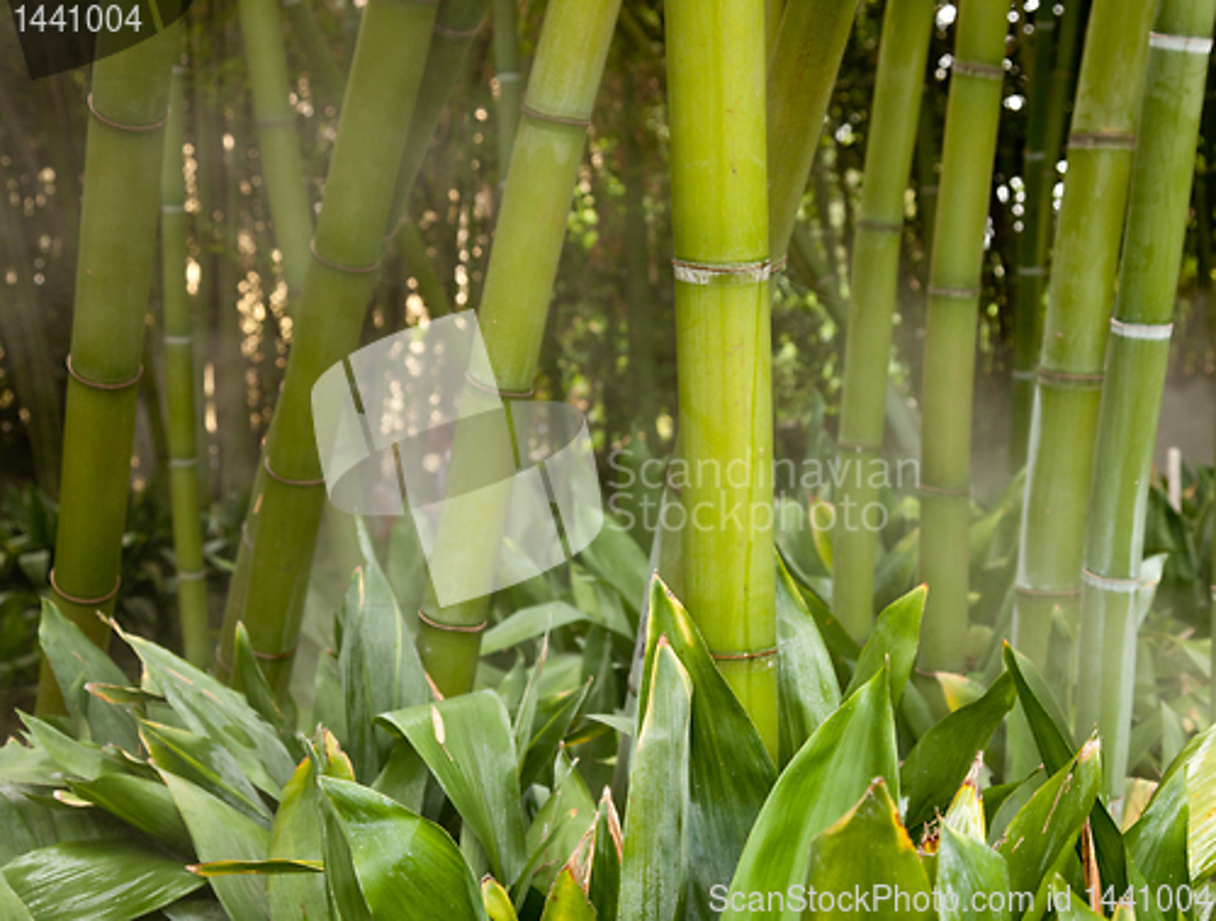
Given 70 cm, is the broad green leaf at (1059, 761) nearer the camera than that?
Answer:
nope
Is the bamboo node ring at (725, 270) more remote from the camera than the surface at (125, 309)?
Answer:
nope
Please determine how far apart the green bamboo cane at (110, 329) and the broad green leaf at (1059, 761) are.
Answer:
125 cm
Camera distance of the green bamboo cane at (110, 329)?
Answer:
156 cm
